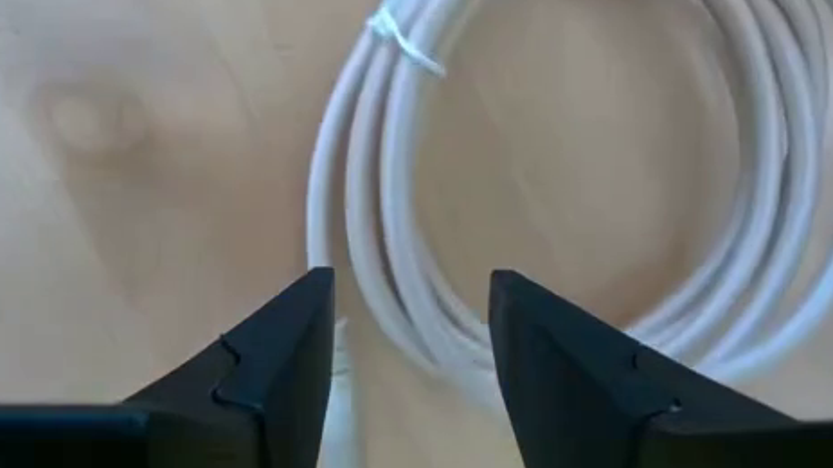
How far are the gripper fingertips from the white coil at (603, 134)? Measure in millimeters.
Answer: 88
